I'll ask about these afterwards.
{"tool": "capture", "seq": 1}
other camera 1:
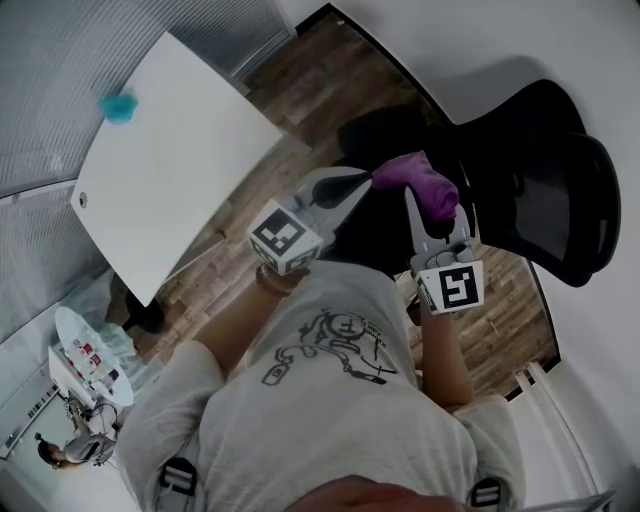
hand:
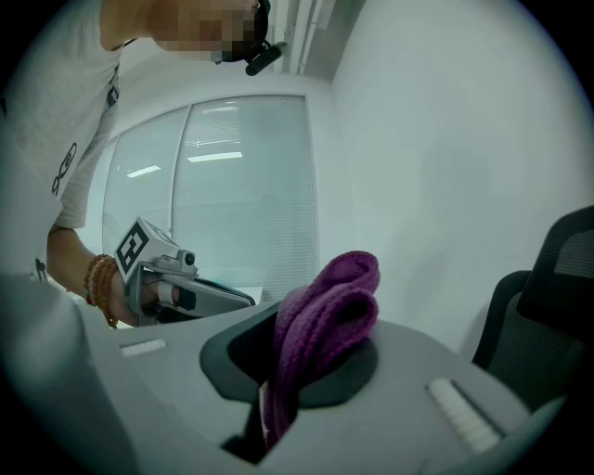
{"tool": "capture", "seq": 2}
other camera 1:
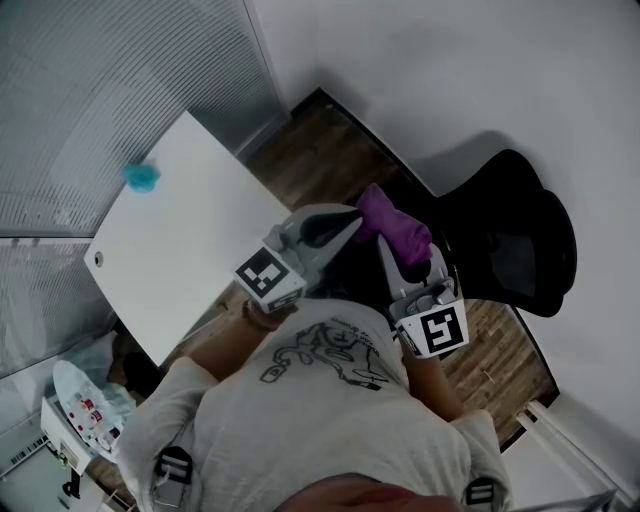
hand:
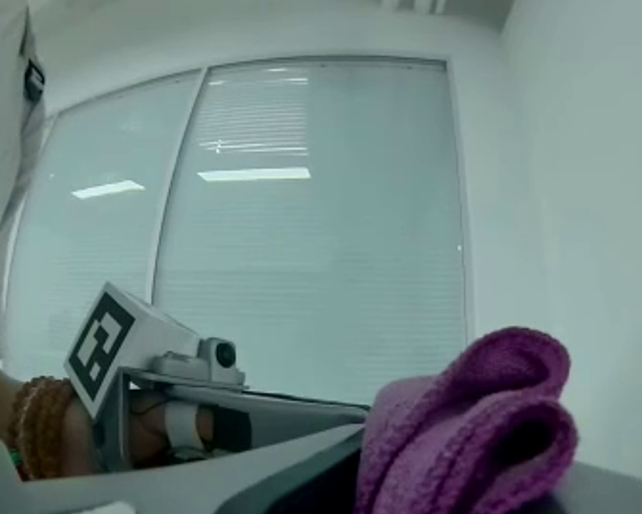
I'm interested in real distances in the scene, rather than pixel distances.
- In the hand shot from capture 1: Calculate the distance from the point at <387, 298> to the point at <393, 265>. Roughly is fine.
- 201 mm
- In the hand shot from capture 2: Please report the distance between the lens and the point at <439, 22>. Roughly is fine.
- 1203 mm
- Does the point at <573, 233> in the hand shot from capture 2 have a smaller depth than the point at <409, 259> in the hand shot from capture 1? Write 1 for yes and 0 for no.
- 0
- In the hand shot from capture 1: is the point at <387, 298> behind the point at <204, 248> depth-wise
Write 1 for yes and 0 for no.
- 0
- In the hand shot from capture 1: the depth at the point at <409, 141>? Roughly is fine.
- 463 mm
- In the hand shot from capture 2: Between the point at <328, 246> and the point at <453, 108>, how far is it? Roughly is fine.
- 768 mm
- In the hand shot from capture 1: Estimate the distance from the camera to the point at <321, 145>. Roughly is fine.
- 1024 mm
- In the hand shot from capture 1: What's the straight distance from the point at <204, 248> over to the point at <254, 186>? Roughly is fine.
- 590 mm
